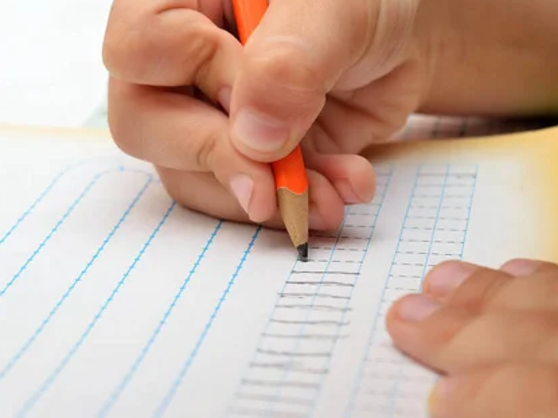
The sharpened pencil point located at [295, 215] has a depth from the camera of thirty-two centimetres.
